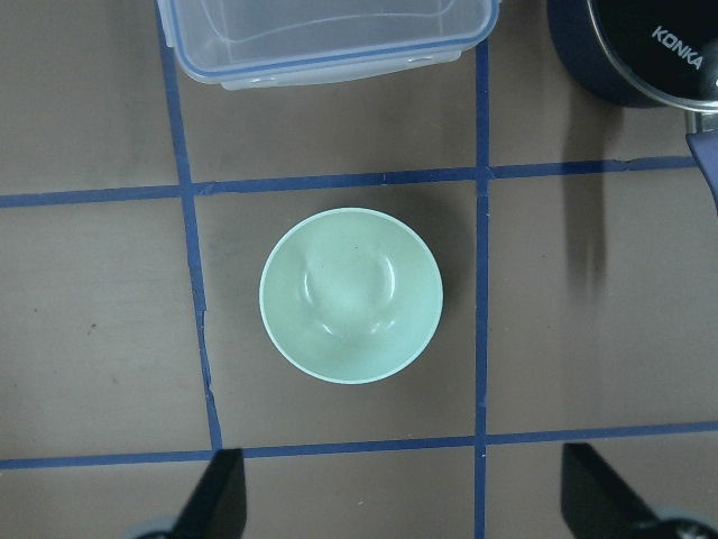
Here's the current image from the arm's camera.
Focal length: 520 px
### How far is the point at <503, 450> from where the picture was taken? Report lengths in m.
0.481

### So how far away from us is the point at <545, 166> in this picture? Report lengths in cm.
41.9

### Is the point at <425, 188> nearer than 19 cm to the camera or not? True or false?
False.

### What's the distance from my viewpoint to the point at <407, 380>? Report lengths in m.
0.464

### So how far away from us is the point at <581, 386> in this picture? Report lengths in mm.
466

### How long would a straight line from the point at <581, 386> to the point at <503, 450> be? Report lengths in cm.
9.2

